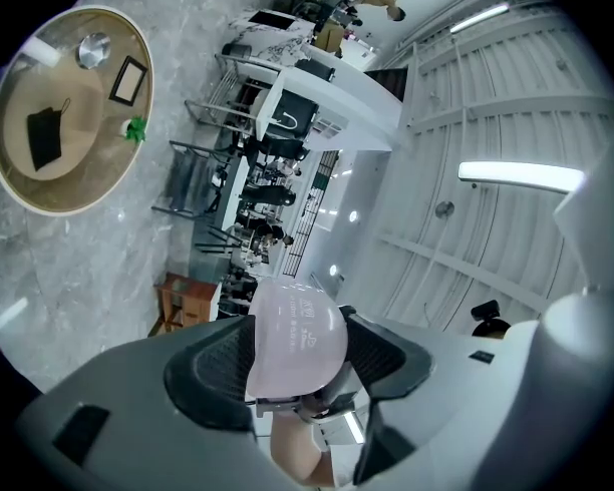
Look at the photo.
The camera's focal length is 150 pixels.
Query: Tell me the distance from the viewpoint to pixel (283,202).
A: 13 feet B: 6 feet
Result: B
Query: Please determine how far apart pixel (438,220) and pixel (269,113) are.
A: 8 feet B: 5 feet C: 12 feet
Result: A
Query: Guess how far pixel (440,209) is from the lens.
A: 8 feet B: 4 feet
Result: B
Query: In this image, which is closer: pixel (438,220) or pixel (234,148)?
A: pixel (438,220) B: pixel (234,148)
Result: A
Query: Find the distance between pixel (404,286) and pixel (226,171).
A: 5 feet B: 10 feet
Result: B
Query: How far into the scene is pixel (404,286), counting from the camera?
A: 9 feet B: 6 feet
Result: B
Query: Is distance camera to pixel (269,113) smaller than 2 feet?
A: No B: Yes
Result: A
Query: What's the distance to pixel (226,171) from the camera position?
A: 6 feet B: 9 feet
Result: A
